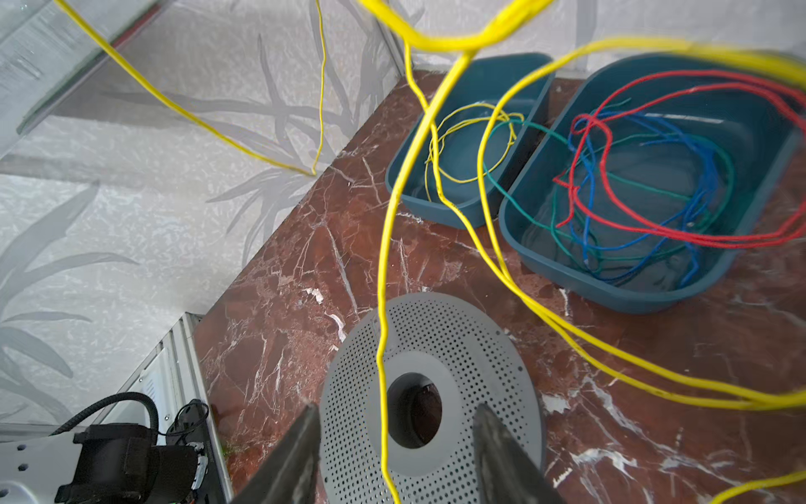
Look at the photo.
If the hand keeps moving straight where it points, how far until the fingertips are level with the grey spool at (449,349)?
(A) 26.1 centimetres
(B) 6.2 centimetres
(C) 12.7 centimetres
(C) 12.7 centimetres

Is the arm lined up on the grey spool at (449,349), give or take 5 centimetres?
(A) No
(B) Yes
(A) No

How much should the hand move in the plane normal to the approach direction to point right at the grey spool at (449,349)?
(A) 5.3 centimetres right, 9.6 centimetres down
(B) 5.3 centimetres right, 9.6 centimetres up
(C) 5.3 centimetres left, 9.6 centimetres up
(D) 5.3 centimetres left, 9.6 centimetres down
(A) 5.3 centimetres right, 9.6 centimetres down

